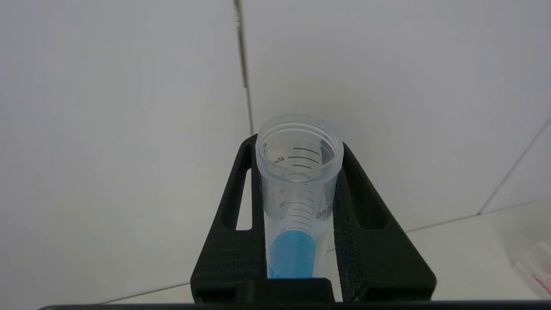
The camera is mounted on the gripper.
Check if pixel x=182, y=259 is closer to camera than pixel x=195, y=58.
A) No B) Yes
A
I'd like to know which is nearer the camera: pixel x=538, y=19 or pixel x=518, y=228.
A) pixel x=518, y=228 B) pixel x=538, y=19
B
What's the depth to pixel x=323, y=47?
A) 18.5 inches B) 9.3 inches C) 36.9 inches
B
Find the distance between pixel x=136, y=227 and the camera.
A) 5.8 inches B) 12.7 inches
B
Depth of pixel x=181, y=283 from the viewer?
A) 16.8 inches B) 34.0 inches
A
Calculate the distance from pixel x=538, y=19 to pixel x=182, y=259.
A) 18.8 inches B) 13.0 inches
A
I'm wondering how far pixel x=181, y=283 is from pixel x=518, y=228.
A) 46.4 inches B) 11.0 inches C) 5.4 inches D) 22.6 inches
D
